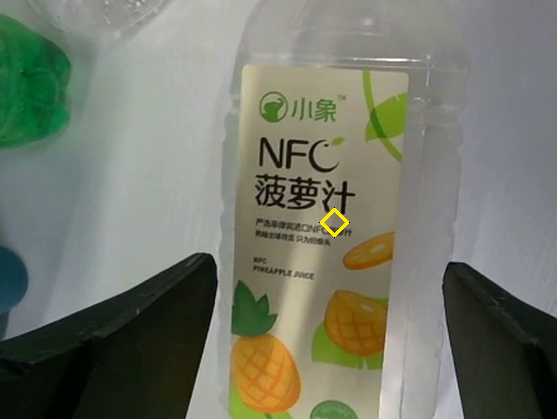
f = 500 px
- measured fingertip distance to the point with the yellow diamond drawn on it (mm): 15
